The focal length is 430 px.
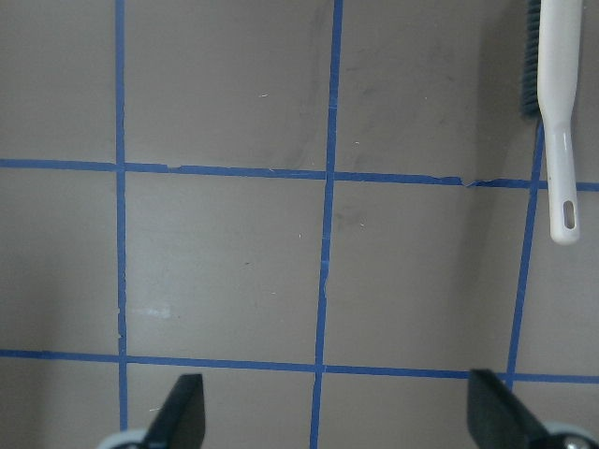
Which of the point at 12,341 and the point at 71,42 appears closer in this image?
the point at 71,42

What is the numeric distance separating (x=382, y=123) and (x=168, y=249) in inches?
11.45

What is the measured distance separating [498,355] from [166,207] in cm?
44.2

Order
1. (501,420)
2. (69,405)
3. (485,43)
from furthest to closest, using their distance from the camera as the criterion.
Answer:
(69,405) > (485,43) > (501,420)

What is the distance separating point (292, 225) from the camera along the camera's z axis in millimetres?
514

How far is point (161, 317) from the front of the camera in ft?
1.750

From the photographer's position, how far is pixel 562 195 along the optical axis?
1.397 ft

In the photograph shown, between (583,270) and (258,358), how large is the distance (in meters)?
0.406

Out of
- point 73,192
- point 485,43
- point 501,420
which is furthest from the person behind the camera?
point 73,192

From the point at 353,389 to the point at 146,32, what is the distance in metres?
0.488

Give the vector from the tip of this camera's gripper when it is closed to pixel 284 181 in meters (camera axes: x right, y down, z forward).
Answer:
(-0.032, -0.109, 0.346)

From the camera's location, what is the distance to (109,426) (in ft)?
1.826

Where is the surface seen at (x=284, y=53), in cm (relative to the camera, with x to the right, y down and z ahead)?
(-1.8, -19.2, 48.5)

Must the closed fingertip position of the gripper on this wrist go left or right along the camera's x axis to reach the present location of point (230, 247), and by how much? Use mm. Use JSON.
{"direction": "left", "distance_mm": 96}

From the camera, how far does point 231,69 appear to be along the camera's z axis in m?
0.488

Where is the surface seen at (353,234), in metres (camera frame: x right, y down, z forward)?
(0.062, 0.010, 0.514)

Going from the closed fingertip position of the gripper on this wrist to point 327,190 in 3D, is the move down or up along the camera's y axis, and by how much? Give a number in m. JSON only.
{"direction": "up", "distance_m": 0.099}

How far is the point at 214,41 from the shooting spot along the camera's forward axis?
484 millimetres

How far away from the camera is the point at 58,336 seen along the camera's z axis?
1.768 feet

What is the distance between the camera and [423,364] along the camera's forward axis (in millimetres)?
537

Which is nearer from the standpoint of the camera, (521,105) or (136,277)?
(521,105)

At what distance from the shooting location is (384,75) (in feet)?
1.595

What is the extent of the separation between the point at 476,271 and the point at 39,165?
0.531 metres

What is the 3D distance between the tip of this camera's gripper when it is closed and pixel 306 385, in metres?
0.409

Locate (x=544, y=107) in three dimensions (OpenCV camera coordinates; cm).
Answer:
(24.8, -12.1, 44.2)

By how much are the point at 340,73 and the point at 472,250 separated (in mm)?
257

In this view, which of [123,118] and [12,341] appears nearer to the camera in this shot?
[123,118]
